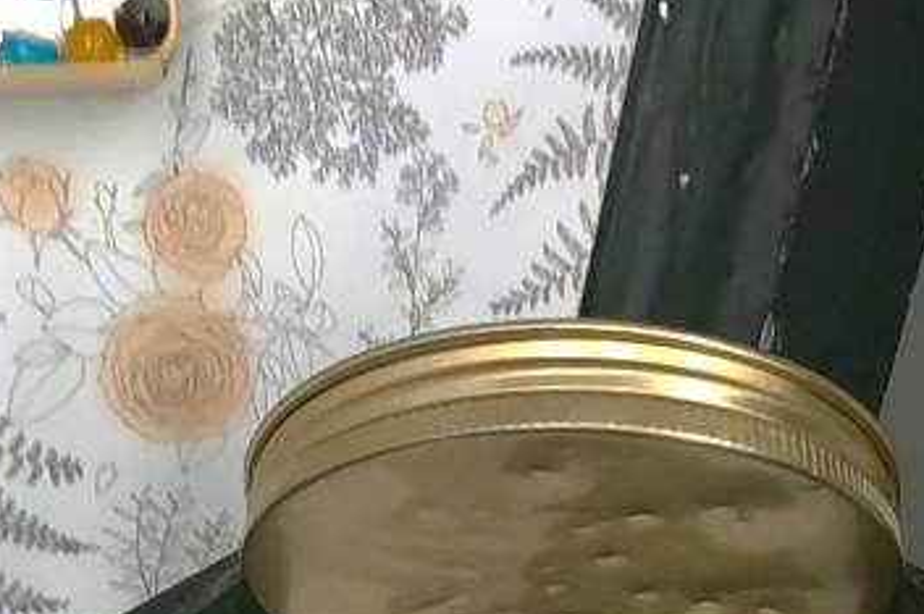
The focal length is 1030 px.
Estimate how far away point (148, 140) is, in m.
0.270
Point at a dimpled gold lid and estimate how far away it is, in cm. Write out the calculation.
Pixel: (576, 512)
Edges: (250, 515), (893, 515)
Size in the image = 893 - 250 = 643 px
Real size ≈ 7.4 cm
Distance = focal length · real size / size in the image = 1030 · 7.4 / 643 = 11.9 cm
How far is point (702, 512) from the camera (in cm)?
11.4
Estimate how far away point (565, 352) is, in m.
0.111
